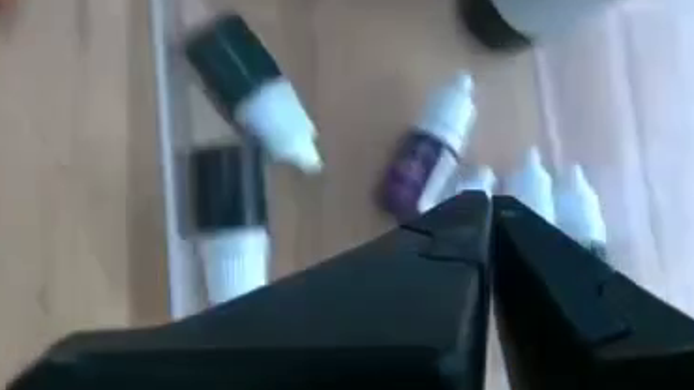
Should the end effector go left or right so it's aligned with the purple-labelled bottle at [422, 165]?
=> Left.
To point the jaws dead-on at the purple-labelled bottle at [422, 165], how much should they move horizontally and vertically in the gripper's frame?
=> 15 mm left, then 23 mm down.
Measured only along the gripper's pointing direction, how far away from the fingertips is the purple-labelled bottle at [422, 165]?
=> 70 mm.
